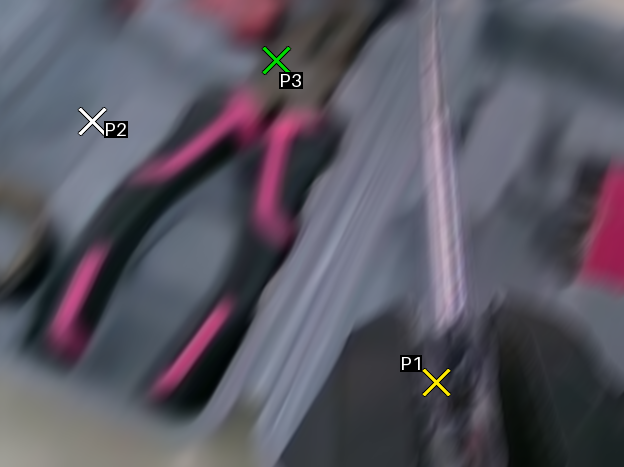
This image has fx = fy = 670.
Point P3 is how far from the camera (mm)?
Around 227 millimetres

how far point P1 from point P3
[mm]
Around 160 millimetres

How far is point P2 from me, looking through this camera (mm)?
Around 223 millimetres

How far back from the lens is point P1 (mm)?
Around 89 millimetres

